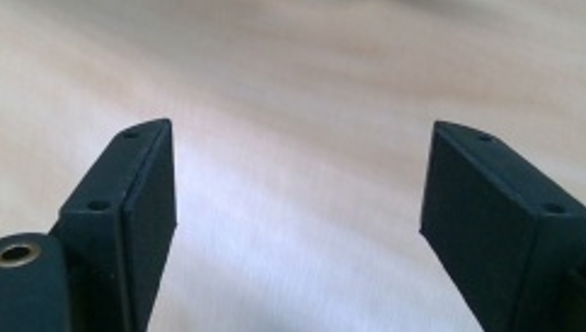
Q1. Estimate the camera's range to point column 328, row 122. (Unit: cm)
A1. 18.0

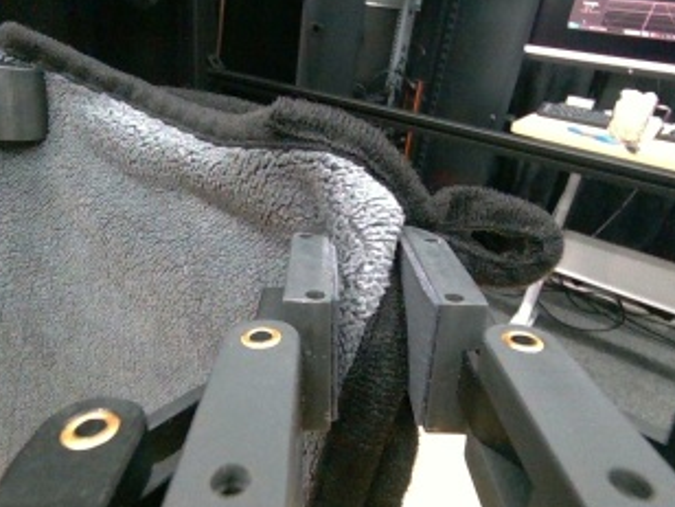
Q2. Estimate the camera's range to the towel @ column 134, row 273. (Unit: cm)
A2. 14.0

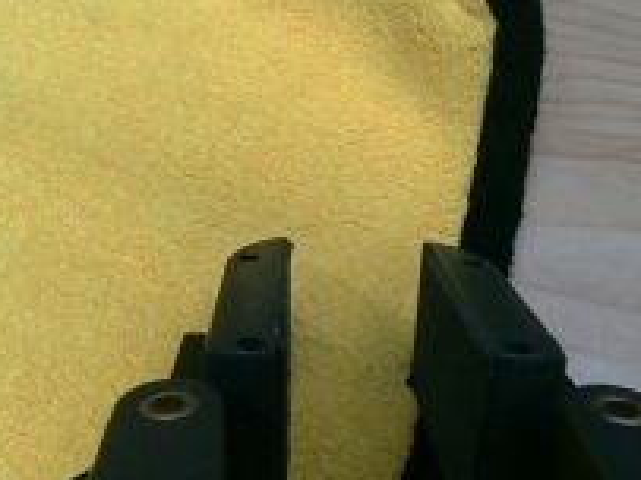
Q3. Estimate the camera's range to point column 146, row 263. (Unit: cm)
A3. 11.7

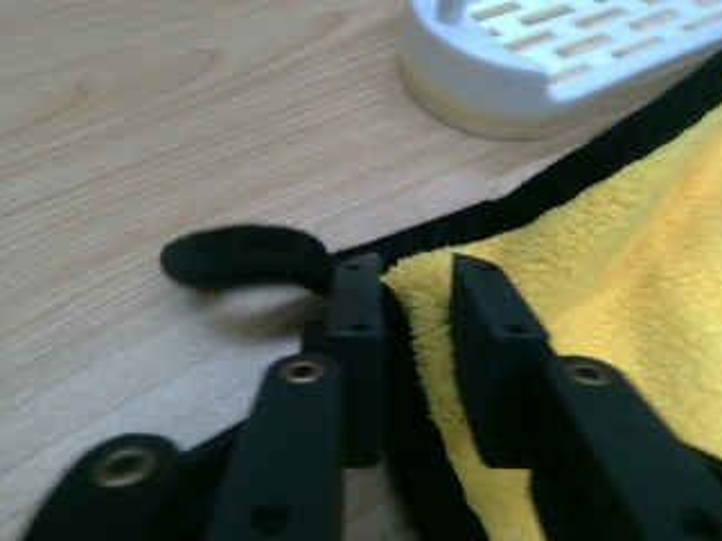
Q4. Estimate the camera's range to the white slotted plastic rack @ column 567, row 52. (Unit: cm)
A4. 15.1

